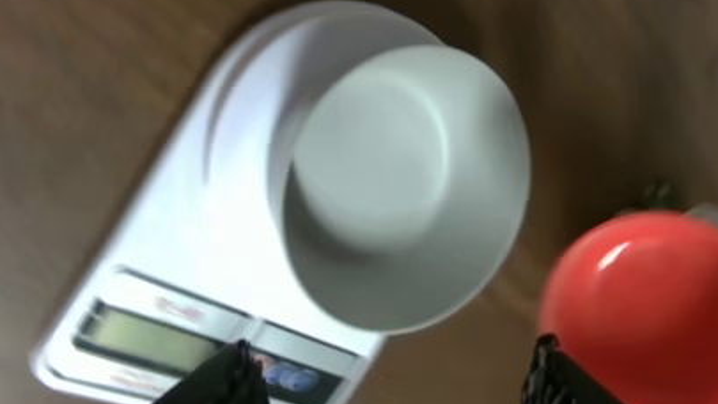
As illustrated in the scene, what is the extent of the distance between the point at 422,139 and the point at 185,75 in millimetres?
112

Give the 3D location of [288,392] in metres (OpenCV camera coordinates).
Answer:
(-0.036, 0.099, 0.307)

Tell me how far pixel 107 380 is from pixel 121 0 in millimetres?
162

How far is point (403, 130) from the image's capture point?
0.269 m

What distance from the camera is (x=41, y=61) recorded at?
231 mm

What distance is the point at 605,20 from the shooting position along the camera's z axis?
1.227ft

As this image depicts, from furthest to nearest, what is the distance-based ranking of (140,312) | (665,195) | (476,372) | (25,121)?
(665,195) → (476,372) → (140,312) → (25,121)

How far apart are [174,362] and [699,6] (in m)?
0.437

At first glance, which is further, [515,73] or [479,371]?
[479,371]

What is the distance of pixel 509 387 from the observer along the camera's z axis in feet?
1.394

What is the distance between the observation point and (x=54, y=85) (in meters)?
0.235

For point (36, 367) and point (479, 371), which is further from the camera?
point (479, 371)

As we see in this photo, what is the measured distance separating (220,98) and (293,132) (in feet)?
0.153

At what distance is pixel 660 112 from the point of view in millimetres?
429

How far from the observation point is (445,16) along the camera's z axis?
0.312 meters

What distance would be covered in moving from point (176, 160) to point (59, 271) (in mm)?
72

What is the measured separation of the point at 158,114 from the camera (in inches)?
10.10

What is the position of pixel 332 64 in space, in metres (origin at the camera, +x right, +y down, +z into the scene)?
(-0.011, -0.059, 0.245)

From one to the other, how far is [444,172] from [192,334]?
14.1 centimetres

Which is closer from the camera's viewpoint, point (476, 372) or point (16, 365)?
point (16, 365)

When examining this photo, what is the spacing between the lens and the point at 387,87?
25.6 cm

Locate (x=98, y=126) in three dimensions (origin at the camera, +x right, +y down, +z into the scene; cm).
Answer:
(-10.8, -3.2, 24.6)

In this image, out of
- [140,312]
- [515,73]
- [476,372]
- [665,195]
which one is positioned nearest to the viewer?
[140,312]
